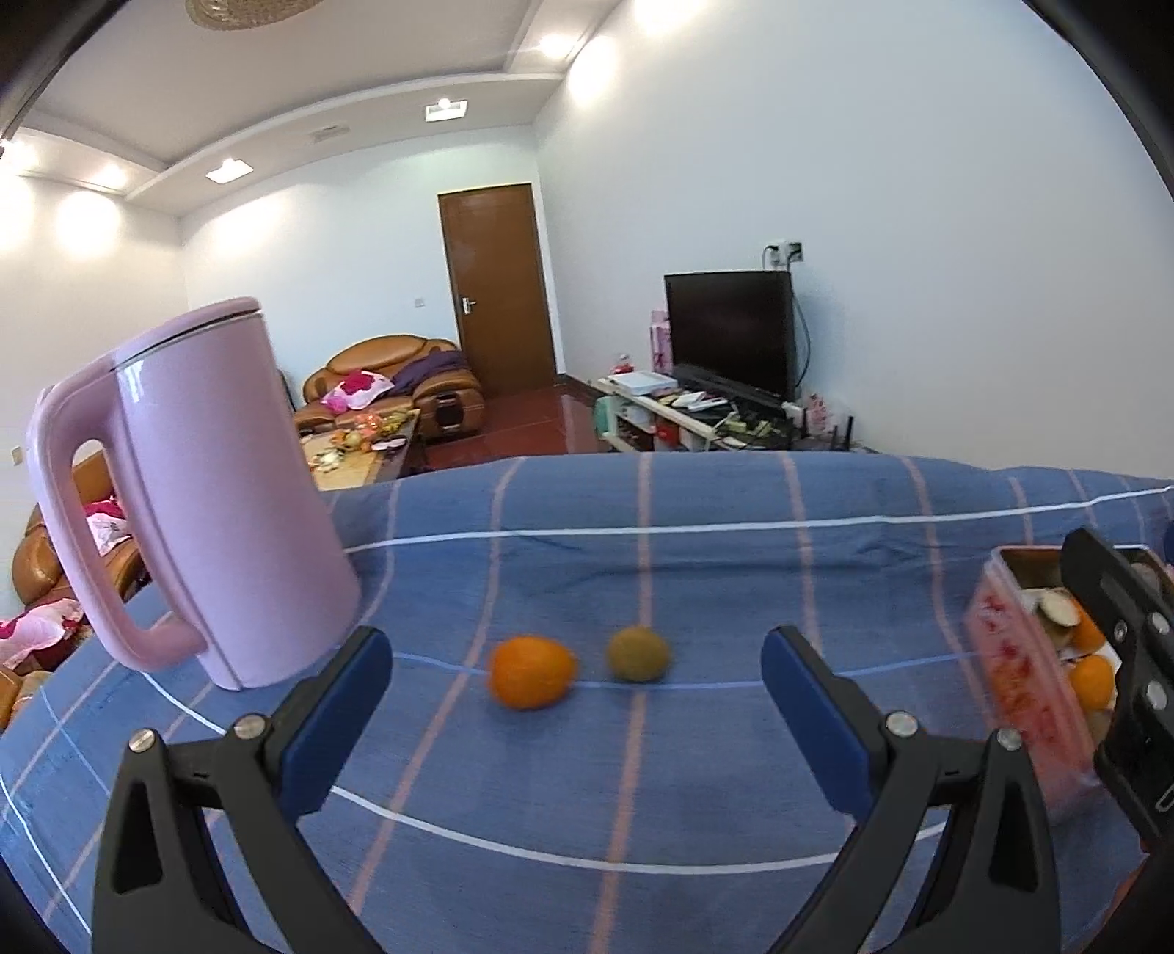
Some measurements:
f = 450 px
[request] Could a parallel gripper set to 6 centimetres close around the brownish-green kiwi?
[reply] Yes.
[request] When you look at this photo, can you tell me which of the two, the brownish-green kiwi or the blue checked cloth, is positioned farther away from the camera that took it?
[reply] The brownish-green kiwi.
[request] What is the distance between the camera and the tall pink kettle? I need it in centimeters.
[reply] Around 17.6 centimetres.
